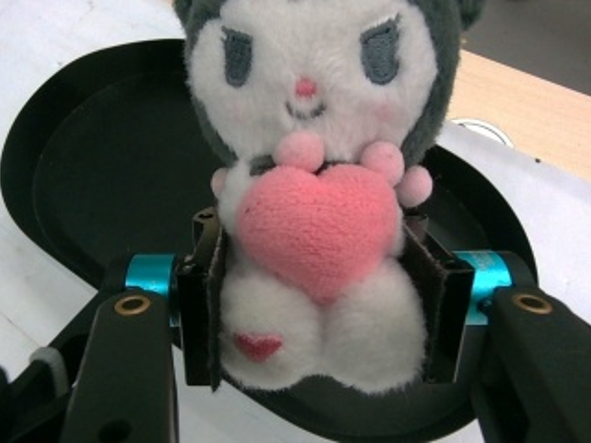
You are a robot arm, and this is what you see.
Measure the straight-line distance from the surface at (558,335) to the plush toy at (314,198).
A: 43 mm
B: 88 mm
Answer:
A
Guess how far the plush toy at (314,198) is from the lens.
A: 111 mm
B: 169 mm
C: 257 mm
D: 73 mm
Answer:
D
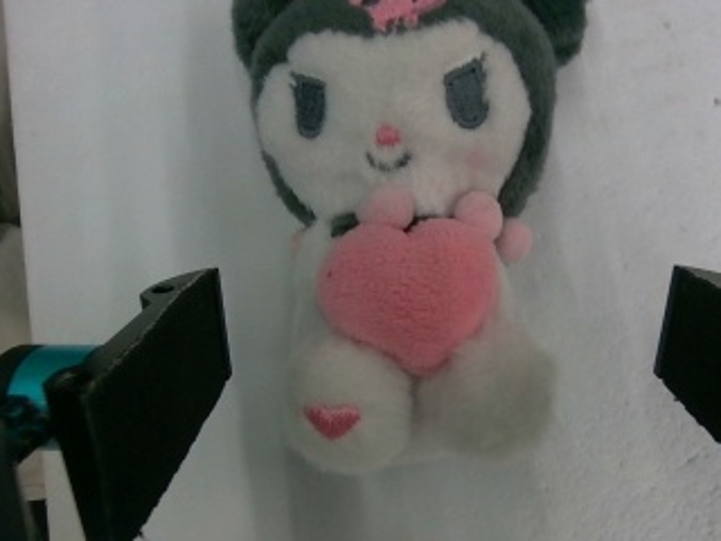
Measure the straight-line distance from the surface at (172,384) to the pink heart at (408,291).
A: 66 mm
B: 40 mm
Answer:
B
Guess how far the surface at (377,48) is from the lens.
A: 173 mm
B: 358 mm
C: 84 mm
D: 737 mm
Answer:
C
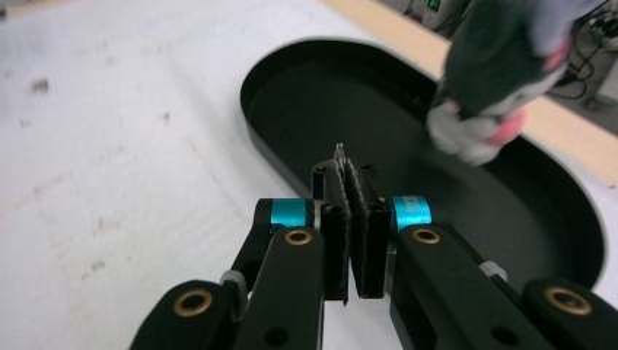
Measure the straight-line distance from the surface at (394,137) to the hanging plush keychain at (503,69).
A: 129 mm
B: 53 mm
C: 201 mm
D: 82 mm
Answer:
A
Guess how far the hanging plush keychain at (503,69) is from the lens.
A: 153 mm
B: 109 mm
Answer:
A
